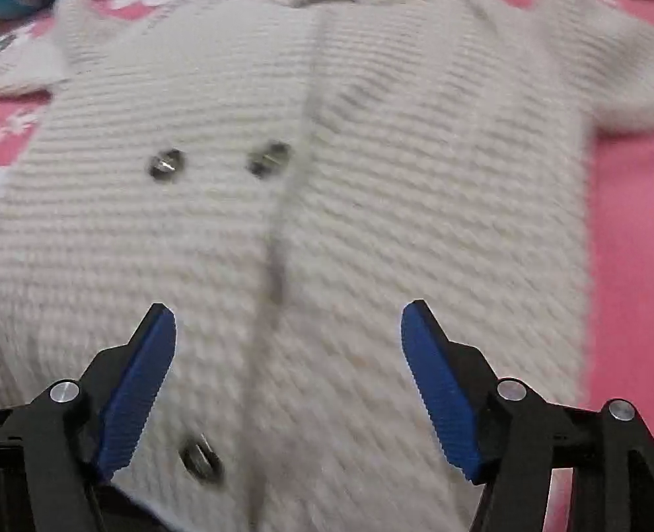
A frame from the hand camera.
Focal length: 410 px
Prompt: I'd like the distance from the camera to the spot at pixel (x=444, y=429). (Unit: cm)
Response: 8.5 centimetres.

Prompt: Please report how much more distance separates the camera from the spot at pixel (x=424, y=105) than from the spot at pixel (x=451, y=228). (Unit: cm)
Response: 4.5 centimetres.

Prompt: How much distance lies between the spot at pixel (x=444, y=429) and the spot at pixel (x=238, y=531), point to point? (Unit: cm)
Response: 12.4 centimetres.

